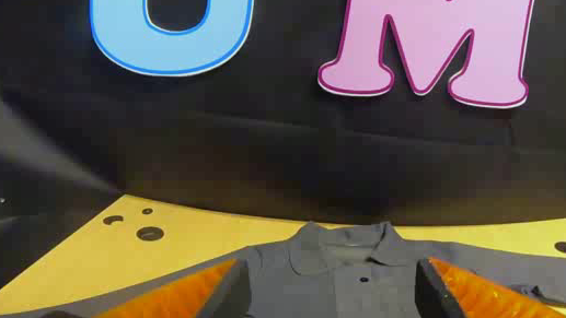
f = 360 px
(1) How long would a straight line from pixel column 112, row 70 to pixel column 528, row 227 be, in millimeters?
Solution: 897 millimeters
(2) How far does pixel column 405, row 168 lie from the point of view of this shot, in millimeters?
Solution: 597 millimeters
(3) Give the pixel coordinates of the yellow table. If it isn't there, say unknown.
Solution: column 184, row 238
